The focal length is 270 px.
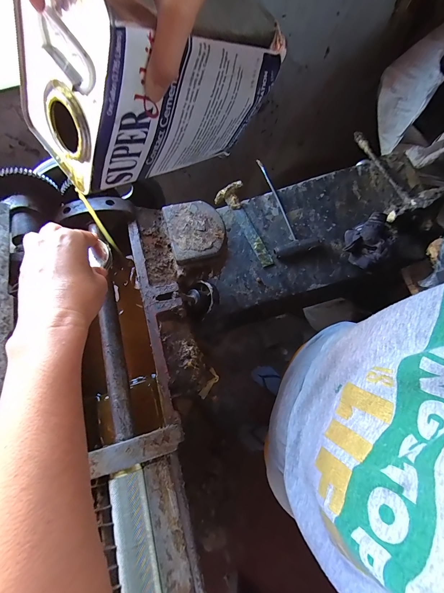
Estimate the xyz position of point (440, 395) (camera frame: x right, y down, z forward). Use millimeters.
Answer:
(146, 66, 181)

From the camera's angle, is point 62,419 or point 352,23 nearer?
point 62,419

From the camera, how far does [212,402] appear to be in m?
1.18

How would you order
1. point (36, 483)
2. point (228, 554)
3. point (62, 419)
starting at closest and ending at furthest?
1. point (36, 483)
2. point (62, 419)
3. point (228, 554)

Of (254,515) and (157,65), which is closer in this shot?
(157,65)

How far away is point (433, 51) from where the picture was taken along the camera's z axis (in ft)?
1.98

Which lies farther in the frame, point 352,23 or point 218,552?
point 218,552

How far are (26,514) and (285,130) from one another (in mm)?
1021

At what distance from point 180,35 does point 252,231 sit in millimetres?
415

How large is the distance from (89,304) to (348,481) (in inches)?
8.93

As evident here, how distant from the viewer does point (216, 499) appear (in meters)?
1.09

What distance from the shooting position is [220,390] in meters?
1.25

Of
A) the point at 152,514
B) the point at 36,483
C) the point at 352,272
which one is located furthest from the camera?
the point at 352,272

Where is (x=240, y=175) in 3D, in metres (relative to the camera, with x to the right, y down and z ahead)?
(0.068, -0.435, 0.980)

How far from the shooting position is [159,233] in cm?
40.0

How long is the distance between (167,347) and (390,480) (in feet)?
0.76

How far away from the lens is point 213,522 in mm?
1064

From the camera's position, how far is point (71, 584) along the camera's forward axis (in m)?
0.13

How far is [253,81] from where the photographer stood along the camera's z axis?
28.2 cm

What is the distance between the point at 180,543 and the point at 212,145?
40.8 cm

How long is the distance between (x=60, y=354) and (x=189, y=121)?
0.23 meters

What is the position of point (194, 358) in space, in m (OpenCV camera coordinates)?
(-0.033, 0.074, 0.323)

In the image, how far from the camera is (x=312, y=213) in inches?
23.06
